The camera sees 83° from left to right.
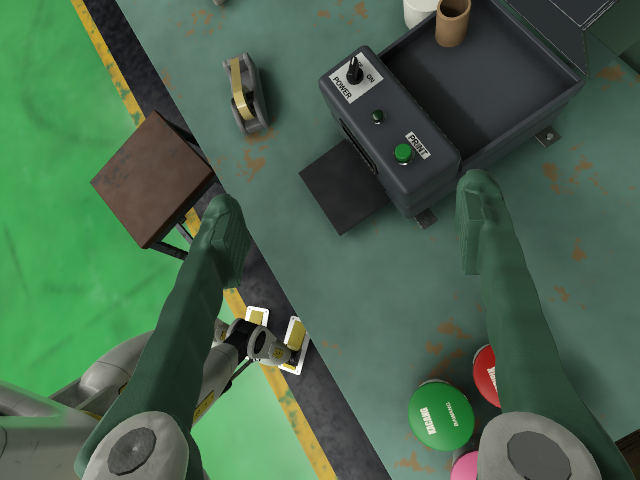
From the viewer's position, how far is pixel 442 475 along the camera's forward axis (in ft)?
1.835

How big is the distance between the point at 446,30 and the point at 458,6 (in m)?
0.044

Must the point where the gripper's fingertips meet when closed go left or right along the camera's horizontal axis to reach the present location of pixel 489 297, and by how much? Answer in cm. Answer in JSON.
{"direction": "right", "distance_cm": 3.9}

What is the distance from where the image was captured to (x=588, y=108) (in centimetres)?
59.5

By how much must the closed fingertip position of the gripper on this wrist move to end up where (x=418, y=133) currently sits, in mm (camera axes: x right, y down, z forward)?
(124, -135, 322)

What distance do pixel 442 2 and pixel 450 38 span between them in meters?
0.051

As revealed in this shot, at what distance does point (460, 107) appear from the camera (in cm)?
56.2

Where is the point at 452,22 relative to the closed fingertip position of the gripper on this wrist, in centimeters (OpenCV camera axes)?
(18.3, -30.8, 35.6)

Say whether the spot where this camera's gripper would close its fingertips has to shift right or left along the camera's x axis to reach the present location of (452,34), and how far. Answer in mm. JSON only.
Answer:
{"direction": "right", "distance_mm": 192}

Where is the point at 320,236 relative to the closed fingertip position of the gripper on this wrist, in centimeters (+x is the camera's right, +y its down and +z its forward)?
(-1.2, 0.6, 50.3)

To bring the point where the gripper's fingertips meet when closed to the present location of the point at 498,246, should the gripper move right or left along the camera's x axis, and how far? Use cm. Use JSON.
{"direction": "right", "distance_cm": 4.5}

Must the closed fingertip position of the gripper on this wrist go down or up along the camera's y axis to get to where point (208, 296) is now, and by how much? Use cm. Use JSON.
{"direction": "down", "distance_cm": 3.4}

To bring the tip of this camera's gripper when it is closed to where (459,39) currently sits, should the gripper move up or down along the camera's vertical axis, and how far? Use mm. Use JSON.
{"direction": "up", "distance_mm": 304}

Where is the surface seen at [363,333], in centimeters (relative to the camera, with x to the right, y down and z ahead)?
(7.6, 16.3, 62.7)

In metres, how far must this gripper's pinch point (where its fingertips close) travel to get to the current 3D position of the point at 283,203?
0.545

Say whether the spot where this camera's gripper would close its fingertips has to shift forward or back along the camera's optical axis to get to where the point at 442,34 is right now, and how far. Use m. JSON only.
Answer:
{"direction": "forward", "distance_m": 0.386}

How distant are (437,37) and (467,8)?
0.062 metres

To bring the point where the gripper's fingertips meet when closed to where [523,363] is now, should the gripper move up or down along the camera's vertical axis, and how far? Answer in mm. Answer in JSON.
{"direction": "down", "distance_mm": 40}

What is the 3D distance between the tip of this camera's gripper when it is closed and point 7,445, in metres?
0.430

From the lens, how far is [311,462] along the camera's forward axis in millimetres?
1423
